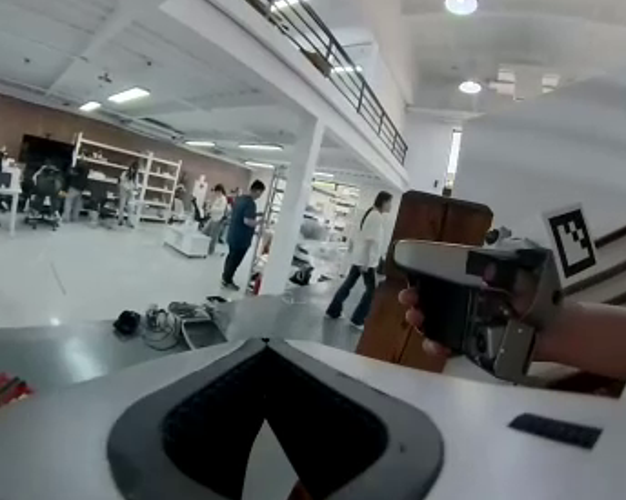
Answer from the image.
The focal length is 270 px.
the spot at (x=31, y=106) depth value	10.4 ft
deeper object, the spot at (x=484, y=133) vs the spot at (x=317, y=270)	The spot at (x=317, y=270)
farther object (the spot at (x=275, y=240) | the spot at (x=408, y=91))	The spot at (x=408, y=91)
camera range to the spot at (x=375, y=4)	13.1 ft
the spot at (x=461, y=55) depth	17.6 ft
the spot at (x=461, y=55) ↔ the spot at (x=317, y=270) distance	20.0 ft
